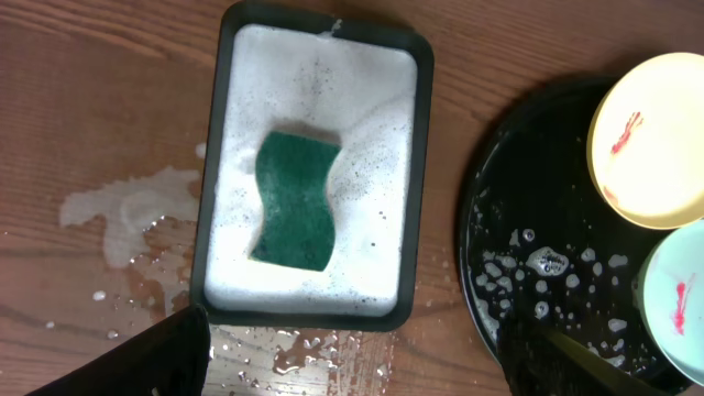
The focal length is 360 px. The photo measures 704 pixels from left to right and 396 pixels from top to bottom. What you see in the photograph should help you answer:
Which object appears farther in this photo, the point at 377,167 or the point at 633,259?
the point at 633,259

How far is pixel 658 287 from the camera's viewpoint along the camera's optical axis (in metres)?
0.389

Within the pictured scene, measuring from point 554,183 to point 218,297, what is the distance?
35.5 centimetres

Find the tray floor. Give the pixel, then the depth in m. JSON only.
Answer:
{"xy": [528, 253], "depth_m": 0.372}

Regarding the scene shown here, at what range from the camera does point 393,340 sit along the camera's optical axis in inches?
13.81

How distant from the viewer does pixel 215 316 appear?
29.8 cm

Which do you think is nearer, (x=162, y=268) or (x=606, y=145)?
(x=162, y=268)

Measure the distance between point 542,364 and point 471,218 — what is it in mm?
296

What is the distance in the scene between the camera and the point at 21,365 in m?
0.294

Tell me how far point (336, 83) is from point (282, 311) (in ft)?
0.706

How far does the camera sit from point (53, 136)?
0.304 meters

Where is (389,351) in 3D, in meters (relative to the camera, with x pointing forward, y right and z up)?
(0.350, 0.034, -0.150)

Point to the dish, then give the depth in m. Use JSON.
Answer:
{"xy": [649, 138], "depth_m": 0.392}

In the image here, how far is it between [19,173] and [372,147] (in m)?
0.303

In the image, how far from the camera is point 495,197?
368mm

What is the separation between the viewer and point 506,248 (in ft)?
1.209

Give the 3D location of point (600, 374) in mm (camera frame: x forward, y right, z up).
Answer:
(61, 42, -30)

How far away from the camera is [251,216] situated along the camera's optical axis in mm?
316

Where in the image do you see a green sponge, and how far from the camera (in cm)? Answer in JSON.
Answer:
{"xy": [294, 202], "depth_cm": 30.6}

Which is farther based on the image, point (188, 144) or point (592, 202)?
point (592, 202)
